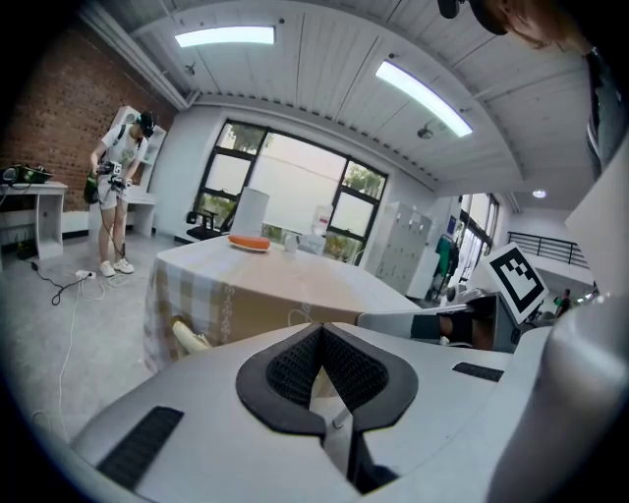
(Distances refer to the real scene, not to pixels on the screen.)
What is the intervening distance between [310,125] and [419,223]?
263.6 centimetres

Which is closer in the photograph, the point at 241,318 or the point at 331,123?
the point at 241,318

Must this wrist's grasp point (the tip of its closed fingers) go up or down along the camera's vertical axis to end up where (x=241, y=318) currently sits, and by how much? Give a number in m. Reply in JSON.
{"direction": "down", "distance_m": 0.088}

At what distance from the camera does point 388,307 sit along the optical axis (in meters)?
0.404

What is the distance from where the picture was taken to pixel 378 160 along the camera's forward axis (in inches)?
99.83

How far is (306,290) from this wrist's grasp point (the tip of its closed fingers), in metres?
0.255

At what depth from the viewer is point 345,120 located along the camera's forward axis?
80.69 inches

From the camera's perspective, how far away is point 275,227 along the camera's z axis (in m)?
2.761

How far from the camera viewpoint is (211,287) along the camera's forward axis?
25.1 cm

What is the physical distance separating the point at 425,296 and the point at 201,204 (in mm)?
4923

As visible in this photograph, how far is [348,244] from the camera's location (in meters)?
3.010

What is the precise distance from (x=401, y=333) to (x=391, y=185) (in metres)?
3.176

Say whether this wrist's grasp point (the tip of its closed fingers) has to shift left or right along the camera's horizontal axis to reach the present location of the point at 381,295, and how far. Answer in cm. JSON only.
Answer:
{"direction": "right", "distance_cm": 21.9}

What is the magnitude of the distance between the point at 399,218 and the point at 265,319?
8.508 feet

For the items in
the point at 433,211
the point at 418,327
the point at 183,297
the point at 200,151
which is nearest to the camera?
the point at 418,327

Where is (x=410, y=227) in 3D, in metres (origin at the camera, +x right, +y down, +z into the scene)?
(1.616, -0.403, 2.362)

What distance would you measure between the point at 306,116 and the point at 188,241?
3052 mm

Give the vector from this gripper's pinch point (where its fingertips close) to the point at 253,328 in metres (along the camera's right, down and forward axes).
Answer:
(-0.146, 0.113, 0.169)

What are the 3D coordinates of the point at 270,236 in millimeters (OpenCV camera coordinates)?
(-916, -271, 2777)

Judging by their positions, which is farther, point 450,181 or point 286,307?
point 450,181

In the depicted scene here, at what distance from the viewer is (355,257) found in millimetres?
3041

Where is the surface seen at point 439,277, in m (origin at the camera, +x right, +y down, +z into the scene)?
(2.779, 0.626, 2.828)

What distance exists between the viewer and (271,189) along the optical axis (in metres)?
2.628

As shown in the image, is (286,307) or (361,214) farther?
(361,214)

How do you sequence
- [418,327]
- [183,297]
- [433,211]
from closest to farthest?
1. [418,327]
2. [183,297]
3. [433,211]

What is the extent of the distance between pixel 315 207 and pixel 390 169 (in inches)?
72.09

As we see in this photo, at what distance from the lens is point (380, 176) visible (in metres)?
2.860
